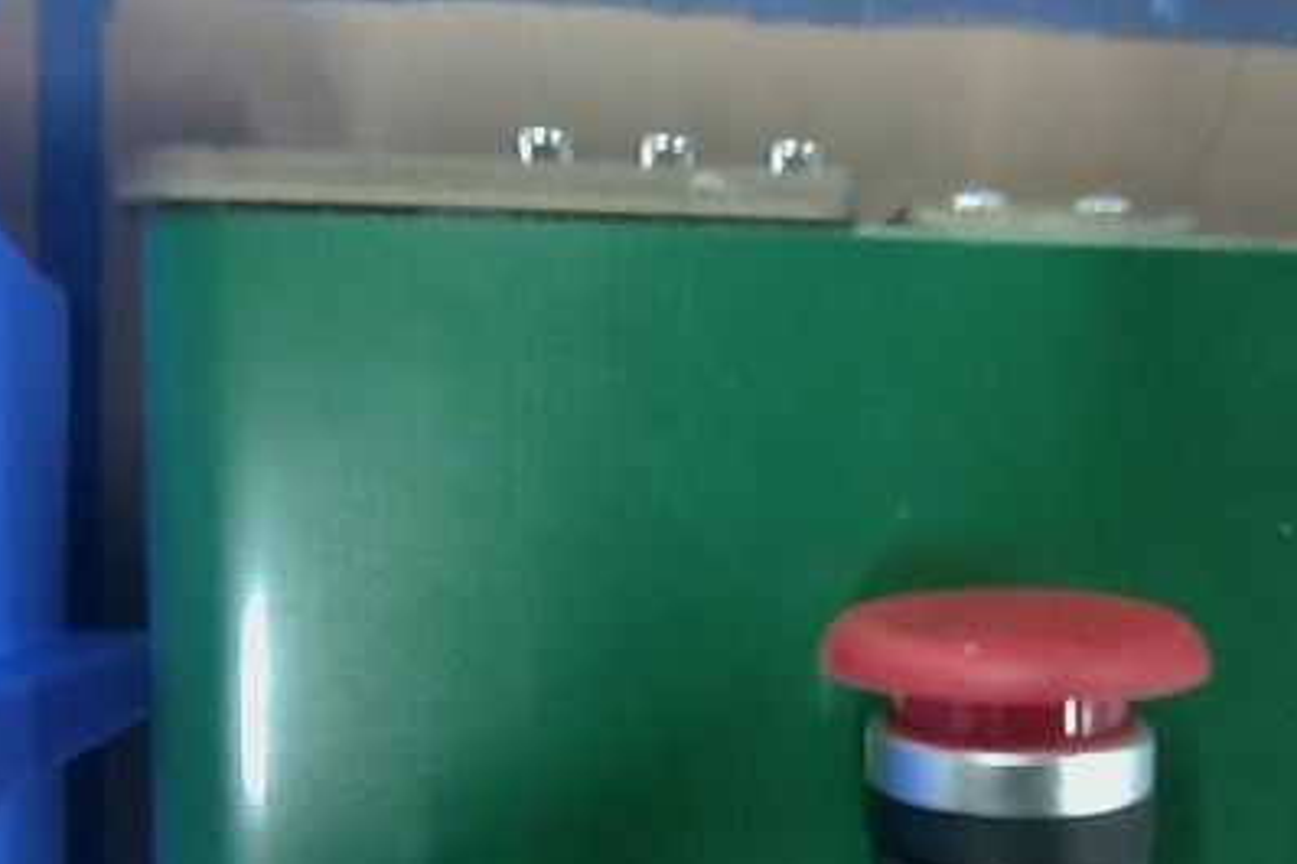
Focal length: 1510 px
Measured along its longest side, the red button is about 41 mm.
